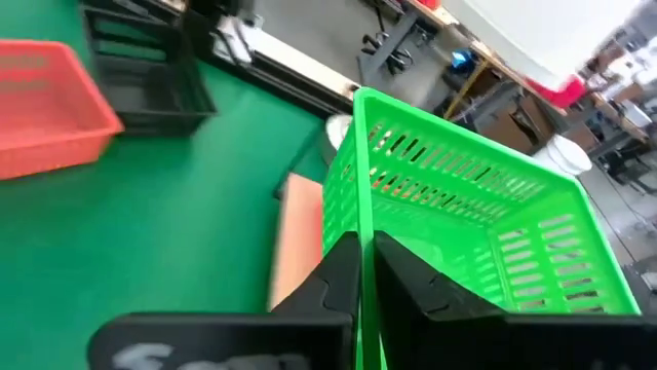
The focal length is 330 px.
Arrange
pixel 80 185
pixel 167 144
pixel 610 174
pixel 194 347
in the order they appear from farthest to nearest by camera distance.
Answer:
1. pixel 610 174
2. pixel 167 144
3. pixel 80 185
4. pixel 194 347

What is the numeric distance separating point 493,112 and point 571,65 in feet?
10.320

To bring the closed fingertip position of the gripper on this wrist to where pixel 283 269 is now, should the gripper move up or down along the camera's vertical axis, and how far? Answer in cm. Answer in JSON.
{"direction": "down", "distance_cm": 5.7}

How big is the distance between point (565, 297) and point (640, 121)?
342.3 centimetres

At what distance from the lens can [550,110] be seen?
2562 millimetres

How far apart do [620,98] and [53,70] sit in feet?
10.769

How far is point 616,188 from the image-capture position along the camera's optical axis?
173.90 inches

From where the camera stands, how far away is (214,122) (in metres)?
0.427

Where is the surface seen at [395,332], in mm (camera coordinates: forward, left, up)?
(75, -15, -33)

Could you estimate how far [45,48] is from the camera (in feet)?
0.980

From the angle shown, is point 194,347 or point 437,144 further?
point 437,144

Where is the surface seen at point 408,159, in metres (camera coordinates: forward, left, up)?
(0.165, -0.039, 0.014)

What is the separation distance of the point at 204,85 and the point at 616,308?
394 mm

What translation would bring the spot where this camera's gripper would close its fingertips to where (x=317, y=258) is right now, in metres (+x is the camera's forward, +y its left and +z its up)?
(0.223, 0.021, -0.052)

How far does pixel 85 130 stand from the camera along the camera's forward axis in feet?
1.022

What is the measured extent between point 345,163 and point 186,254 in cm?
23.4

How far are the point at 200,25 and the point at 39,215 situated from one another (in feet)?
1.055

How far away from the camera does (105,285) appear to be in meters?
0.263

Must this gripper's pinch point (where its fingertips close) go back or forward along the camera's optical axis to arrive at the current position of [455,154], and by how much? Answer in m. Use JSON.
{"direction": "forward", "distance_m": 0.056}

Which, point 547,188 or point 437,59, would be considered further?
point 437,59

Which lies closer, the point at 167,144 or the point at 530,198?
the point at 530,198

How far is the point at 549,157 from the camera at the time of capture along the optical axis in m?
2.562

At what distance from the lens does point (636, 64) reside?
226.3cm

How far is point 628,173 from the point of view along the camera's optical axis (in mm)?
4564

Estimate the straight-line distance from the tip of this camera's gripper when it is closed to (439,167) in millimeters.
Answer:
82

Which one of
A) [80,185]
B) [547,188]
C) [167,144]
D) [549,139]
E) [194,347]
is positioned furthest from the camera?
[549,139]

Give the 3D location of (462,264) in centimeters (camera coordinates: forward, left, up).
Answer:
(19.4, -7.8, -4.5)
